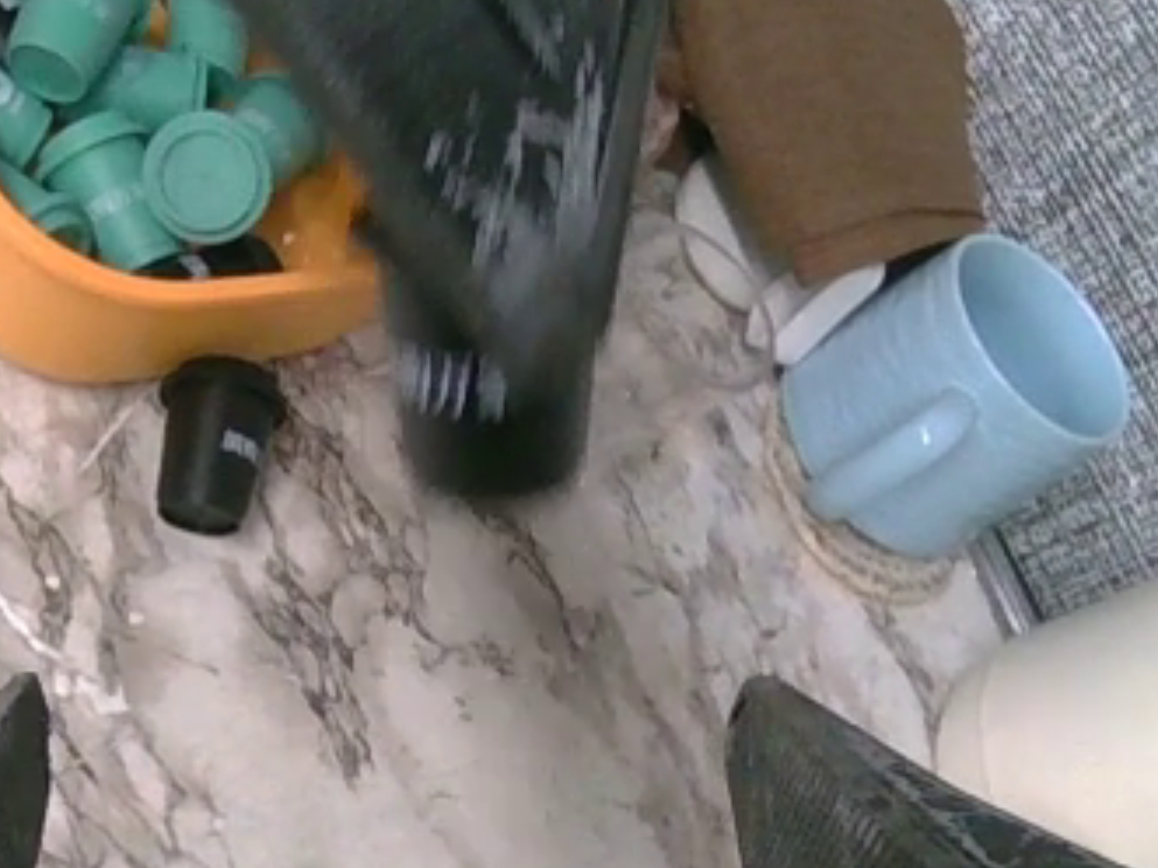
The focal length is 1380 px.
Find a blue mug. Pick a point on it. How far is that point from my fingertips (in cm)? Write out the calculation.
Where the fingertips would meet: pixel (357, 731), depth ≈ 14.9 cm
Blue mug: pixel (974, 383), depth ≈ 47.1 cm
Ahead = object depth − fingertip depth = 47.1 − 14.9 = 32.2 cm
Right of the fingertips ≈ 20.0 cm
Down from the fingertips ≈ -8.0 cm
Straight-line distance = √(ahead² + right² + down²) = √(32.2² + 20.0² + (-8.0)²) = 38.7 cm
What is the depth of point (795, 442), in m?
0.54
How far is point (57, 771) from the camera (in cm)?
34.3
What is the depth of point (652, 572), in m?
0.48
